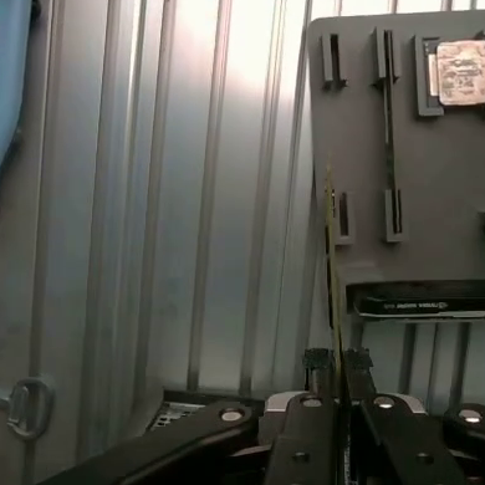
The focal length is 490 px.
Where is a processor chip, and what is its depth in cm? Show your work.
Pixel: (466, 72)
Endpoints: (463, 41), (466, 105)
Size in the image = sqrt((466 - 463)^2 + (105 - 41)^2) = 64 px
Physical size: about 4.3 cm
Depth = focal length * physical size / size in the image = 490 * 4.3 / 64 = 32.9 cm
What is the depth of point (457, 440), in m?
0.10
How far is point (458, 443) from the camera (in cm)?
9.5
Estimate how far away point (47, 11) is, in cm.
34.9
